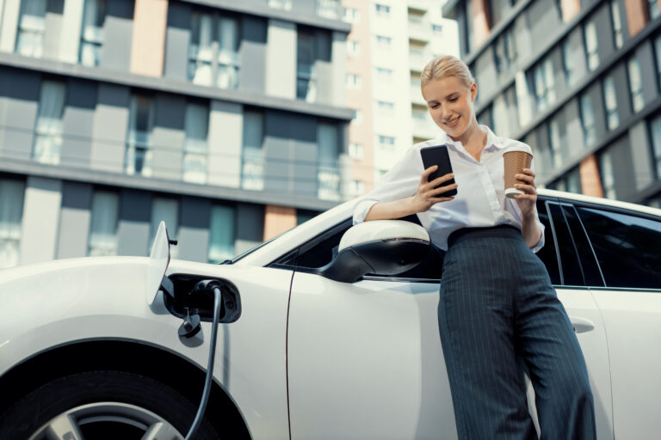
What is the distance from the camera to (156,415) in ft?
5.86

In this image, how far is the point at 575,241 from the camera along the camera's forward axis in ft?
8.00

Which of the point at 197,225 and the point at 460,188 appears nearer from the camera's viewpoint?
the point at 460,188

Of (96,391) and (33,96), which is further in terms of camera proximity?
(33,96)

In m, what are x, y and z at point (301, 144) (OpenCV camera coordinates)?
(-0.87, -2.28, 18.84)

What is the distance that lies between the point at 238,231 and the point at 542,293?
16048mm

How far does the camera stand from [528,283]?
6.26 ft

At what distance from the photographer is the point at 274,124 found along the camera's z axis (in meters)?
18.8

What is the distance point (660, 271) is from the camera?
244 centimetres

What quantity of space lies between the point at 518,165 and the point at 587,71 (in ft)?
73.7

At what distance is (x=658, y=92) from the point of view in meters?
19.0

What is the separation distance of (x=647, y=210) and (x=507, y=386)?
49.1 inches

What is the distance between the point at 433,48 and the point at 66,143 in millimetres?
31735

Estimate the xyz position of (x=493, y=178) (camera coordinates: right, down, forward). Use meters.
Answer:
(0.56, -0.14, 2.13)

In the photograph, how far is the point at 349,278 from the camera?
6.77ft

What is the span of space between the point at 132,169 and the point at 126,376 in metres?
16.5

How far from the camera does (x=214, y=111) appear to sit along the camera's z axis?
18344 mm

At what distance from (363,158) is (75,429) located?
35.7 meters

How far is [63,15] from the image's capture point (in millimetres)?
17906

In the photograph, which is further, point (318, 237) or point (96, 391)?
point (318, 237)

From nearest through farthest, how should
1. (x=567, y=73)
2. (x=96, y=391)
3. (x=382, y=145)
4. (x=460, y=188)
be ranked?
(x=96, y=391) → (x=460, y=188) → (x=567, y=73) → (x=382, y=145)

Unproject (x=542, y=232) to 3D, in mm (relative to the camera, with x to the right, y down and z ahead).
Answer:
(746, 44, 2188)

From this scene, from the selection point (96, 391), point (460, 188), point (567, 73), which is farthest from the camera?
point (567, 73)
